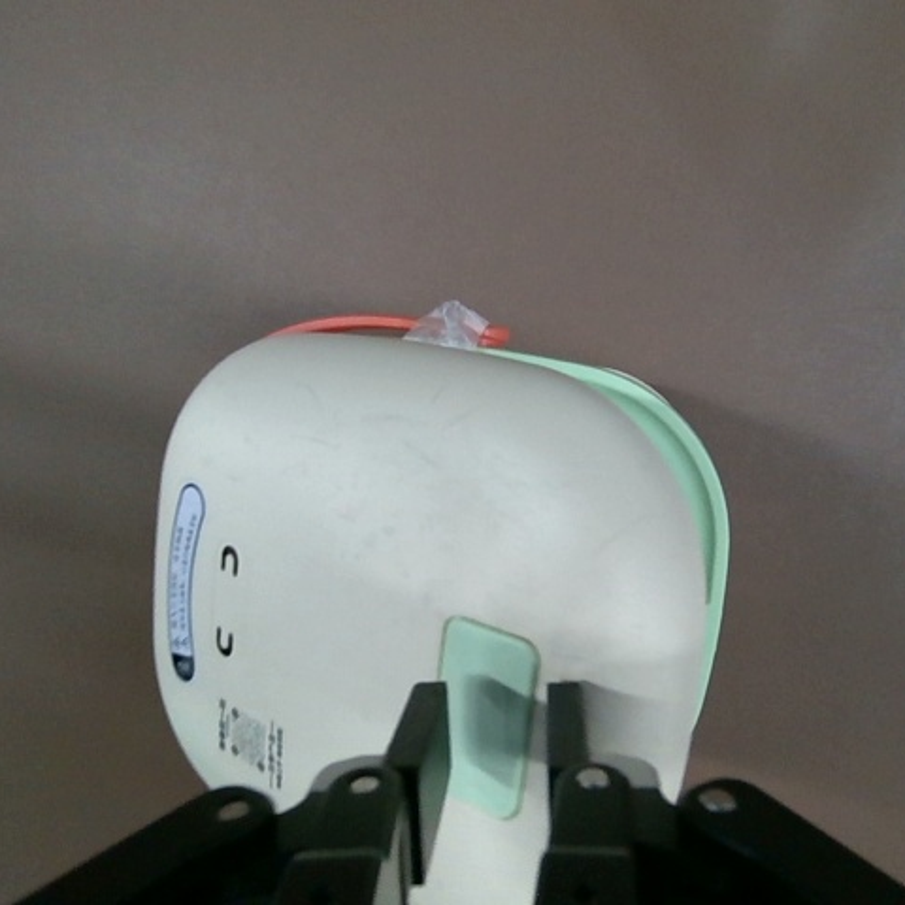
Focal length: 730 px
From the hand's current position, the cooker near (408, 528) is to the left.
In the wrist camera frame, the gripper points at the cooker near (408, 528) by going up.
I can touch the pale green button near (489, 660) with my fingertips by moving zero centimetres to the left, one centimetre up and zero centimetres forward.
Along the gripper's pointing direction, the cooker near (408, 528) lies ahead of the fingertips by two centimetres.
